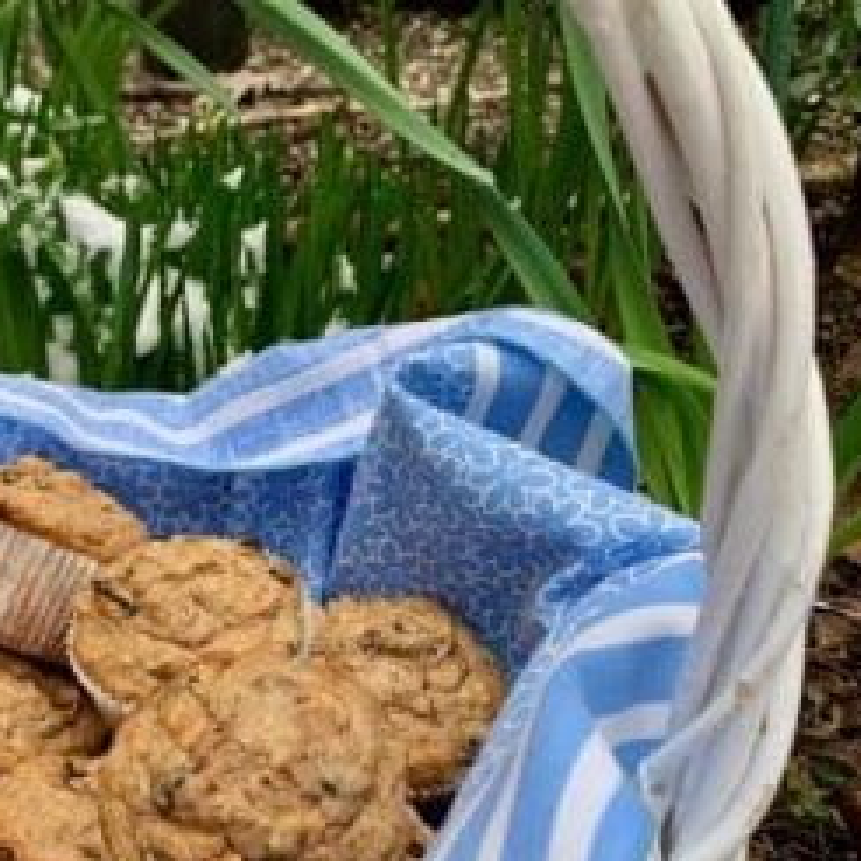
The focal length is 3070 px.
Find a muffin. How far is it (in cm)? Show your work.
Pixel: (260, 806)
Edges: (99, 782), (418, 834)
Apparent size = √((418 − 99)² + (834 − 782)²) = 323 px
Physical size ≈ 7.6 cm
Depth = focal length × physical size ÷ apparent size = 3070 × 7.6 ÷ 323 = 72.2 cm
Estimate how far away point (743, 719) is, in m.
0.666
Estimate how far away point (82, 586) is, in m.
0.847
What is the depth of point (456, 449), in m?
0.807
